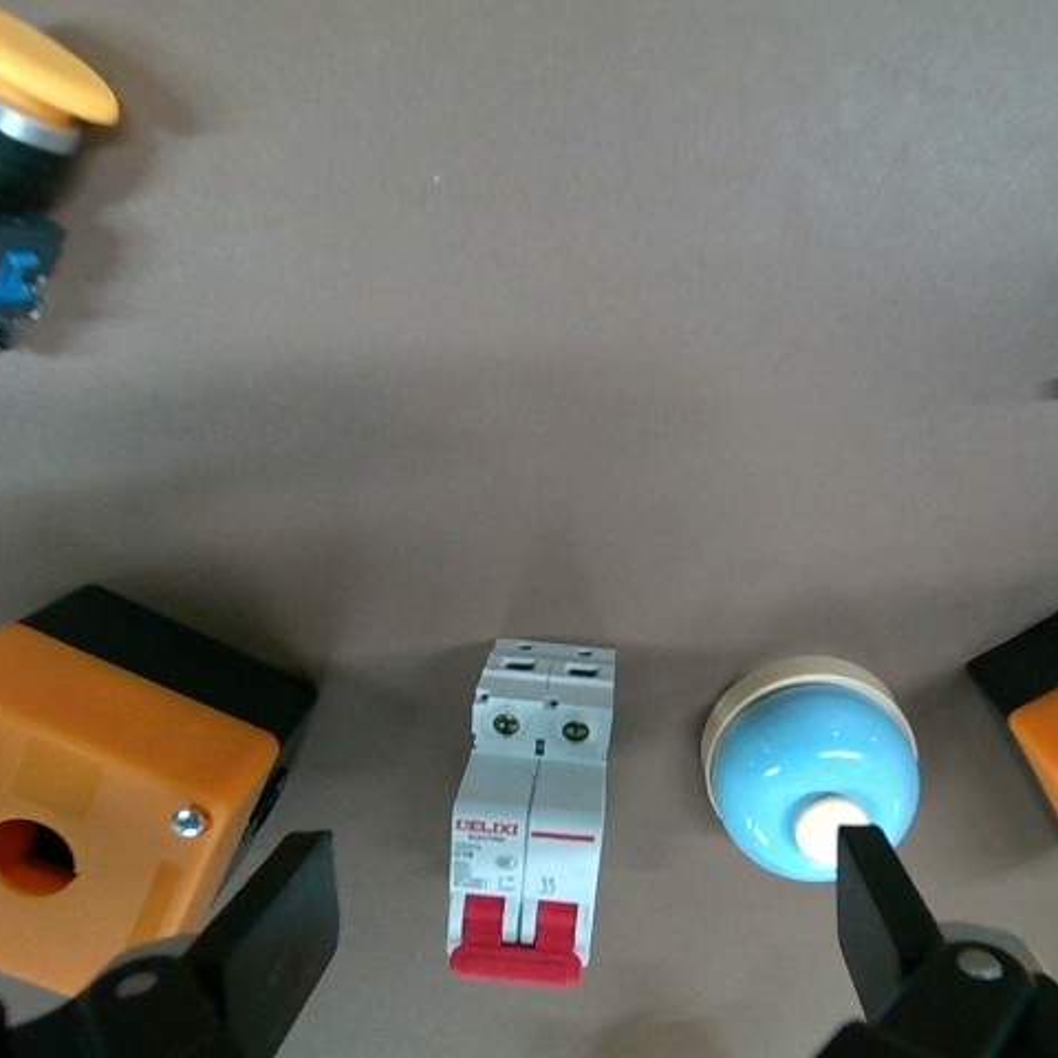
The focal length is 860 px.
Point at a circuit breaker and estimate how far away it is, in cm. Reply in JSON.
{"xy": [532, 803], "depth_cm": 20.3}
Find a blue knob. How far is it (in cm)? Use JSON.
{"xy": [812, 772], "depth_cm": 22.7}
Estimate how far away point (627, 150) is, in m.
0.218
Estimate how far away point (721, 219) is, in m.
0.223
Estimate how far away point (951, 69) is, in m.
0.213
